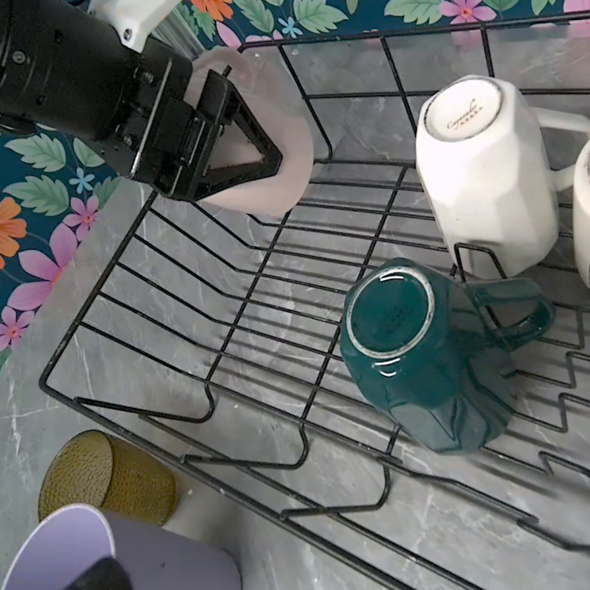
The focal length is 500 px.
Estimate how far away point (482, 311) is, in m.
0.28
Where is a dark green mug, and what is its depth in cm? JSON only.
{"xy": [424, 350], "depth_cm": 23.3}
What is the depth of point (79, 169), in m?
0.71
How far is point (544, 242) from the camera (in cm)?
33.1
